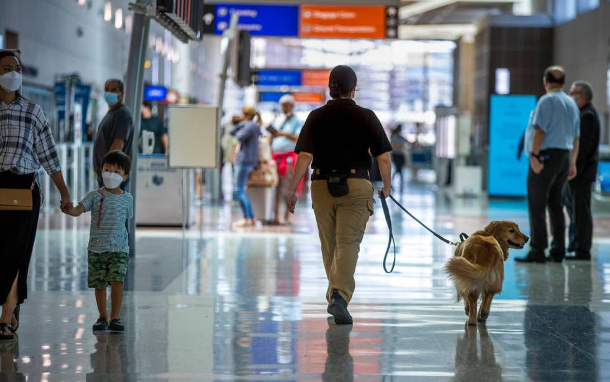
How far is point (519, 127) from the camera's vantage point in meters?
20.8

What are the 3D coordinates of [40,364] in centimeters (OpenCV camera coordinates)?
(-137, 90, 505)

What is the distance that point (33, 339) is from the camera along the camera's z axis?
18.6 feet

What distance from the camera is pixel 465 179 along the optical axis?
21516 millimetres

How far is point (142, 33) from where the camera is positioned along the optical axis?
31.1ft

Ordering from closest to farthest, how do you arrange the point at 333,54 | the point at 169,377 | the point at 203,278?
1. the point at 169,377
2. the point at 203,278
3. the point at 333,54

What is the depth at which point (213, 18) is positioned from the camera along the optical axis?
20984mm

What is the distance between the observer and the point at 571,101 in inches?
360

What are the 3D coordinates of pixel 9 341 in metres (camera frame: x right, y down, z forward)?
(-1.70, 0.86, 5.60)

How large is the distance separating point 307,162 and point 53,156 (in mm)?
1586

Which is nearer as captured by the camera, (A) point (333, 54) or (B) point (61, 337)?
(B) point (61, 337)

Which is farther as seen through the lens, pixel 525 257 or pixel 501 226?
pixel 525 257

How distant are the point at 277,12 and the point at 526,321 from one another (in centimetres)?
1591

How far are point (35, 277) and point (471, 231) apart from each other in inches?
253

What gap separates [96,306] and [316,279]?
7.27 ft

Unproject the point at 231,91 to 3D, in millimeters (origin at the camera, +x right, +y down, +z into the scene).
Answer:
(-4977, -6720, 65812)

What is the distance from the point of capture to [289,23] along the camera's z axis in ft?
70.7

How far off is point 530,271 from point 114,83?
4.10m

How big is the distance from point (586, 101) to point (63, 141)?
1202cm

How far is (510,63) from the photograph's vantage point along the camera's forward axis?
81.3 feet

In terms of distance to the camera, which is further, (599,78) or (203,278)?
(599,78)

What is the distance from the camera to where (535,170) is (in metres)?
9.12

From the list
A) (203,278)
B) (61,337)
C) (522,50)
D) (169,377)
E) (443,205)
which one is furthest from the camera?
(522,50)
